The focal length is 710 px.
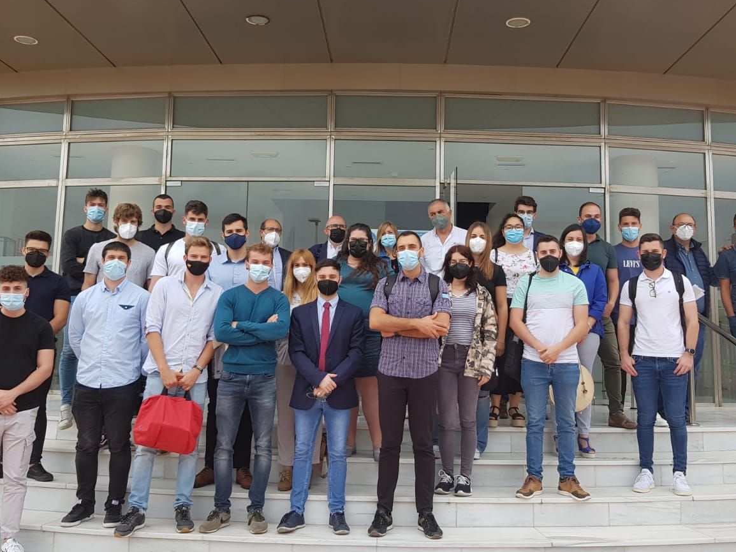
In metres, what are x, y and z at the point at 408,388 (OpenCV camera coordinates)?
(0.28, 0.75, 4.82)

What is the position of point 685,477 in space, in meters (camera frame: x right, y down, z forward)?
(2.44, 1.54, 5.46)

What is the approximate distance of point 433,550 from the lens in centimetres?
464

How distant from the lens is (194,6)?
23.7 feet

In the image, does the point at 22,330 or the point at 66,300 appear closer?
the point at 22,330

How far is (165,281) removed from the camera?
5.17 m

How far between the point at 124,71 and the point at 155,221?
3181mm

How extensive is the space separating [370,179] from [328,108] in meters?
1.07

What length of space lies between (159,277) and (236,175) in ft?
11.2

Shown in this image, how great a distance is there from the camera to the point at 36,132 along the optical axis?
31.2 feet

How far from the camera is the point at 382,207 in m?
8.91

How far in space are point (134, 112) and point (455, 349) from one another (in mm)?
6164

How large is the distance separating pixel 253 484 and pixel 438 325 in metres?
1.66

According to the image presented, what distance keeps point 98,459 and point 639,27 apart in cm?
664

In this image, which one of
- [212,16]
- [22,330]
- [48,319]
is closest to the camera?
[22,330]

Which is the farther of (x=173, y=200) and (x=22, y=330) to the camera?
(x=173, y=200)

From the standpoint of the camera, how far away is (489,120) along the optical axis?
352 inches

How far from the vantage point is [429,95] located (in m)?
8.94

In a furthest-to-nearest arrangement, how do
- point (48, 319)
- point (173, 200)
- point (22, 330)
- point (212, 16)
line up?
point (173, 200) → point (212, 16) → point (48, 319) → point (22, 330)

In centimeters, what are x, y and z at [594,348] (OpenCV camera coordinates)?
(189, 60, 590)

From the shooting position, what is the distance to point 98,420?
198 inches

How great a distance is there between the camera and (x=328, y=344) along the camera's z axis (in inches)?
197

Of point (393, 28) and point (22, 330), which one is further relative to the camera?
point (393, 28)
